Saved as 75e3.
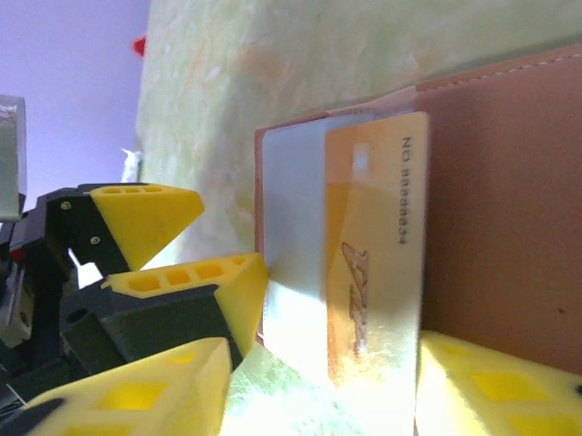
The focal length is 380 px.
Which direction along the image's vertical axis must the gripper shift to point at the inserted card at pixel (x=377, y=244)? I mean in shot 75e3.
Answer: up
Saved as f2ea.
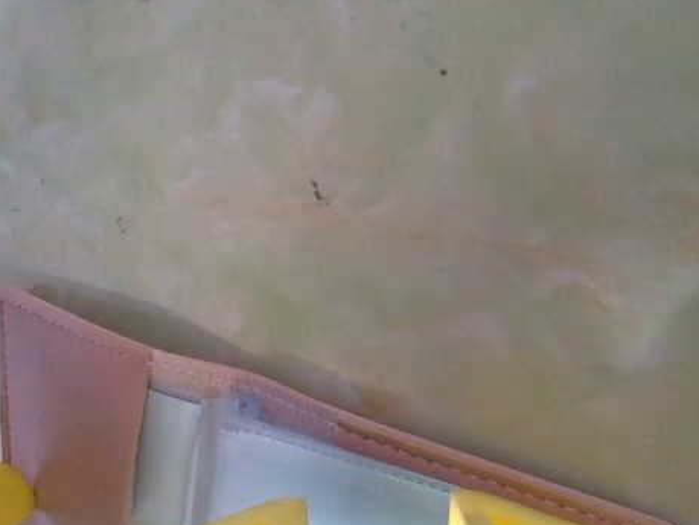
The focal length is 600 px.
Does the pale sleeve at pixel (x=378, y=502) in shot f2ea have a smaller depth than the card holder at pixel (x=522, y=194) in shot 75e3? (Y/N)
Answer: N
